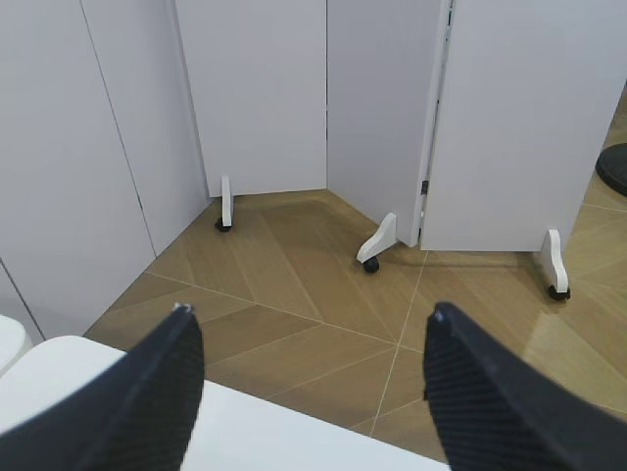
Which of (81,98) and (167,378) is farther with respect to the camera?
(81,98)

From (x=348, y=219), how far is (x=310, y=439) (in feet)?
4.286

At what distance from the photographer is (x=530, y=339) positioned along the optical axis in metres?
1.183

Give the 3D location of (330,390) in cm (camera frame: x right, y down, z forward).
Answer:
(3.3, 38.5, 107.3)

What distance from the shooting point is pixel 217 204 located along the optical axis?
1.661 meters

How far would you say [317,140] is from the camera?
150.4cm

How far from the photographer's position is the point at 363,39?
120.2 cm

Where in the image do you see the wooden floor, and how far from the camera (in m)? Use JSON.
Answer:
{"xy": [313, 284], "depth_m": 1.350}

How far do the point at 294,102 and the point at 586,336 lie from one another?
987 mm

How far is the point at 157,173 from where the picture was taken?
1.370 m

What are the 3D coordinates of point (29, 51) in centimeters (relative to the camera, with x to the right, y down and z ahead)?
(-53.5, -30.8, 90.7)

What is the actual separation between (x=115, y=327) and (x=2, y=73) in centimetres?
65.7

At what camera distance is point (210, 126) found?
1.465 meters

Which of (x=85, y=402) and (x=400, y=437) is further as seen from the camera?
(x=400, y=437)

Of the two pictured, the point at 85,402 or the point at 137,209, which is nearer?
the point at 85,402

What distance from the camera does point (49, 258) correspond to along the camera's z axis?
105.2 centimetres

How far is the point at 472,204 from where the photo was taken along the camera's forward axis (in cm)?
128.0

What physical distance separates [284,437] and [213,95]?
124.2cm
